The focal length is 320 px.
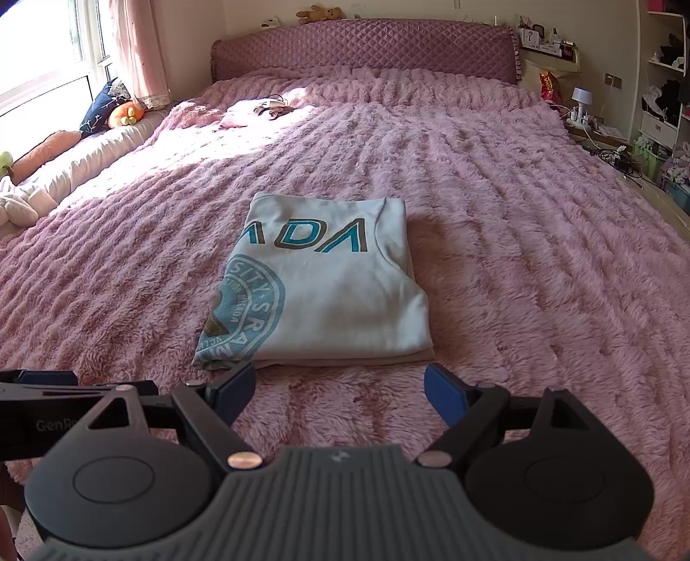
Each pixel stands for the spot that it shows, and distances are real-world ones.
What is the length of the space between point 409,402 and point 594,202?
62.2 centimetres

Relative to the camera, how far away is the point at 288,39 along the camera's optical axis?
1.613m

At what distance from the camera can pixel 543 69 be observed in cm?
130.3

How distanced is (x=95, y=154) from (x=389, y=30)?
5.681ft

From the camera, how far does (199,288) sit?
1.315 ft

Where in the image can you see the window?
(48, 56)

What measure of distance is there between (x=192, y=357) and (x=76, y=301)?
0.277m

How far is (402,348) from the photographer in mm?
290

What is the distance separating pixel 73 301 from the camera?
39.8 centimetres

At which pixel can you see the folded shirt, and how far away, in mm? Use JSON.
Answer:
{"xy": [319, 281], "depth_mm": 348}

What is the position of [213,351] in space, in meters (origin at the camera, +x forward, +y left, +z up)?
(0.292, 0.126, -0.059)

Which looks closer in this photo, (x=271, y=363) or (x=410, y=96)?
(x=271, y=363)

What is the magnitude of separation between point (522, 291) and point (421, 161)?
0.449 m

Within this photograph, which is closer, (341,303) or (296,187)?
(341,303)

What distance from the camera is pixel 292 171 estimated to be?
0.681 metres

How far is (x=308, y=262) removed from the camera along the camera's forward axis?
1.269 ft

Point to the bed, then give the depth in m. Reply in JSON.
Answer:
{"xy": [268, 143], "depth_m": 0.913}

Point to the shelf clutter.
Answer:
(666, 86)

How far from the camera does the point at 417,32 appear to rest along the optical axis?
143.4 cm

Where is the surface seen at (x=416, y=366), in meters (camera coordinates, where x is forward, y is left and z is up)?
(0.293, -0.068, -0.071)

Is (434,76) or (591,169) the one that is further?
(434,76)
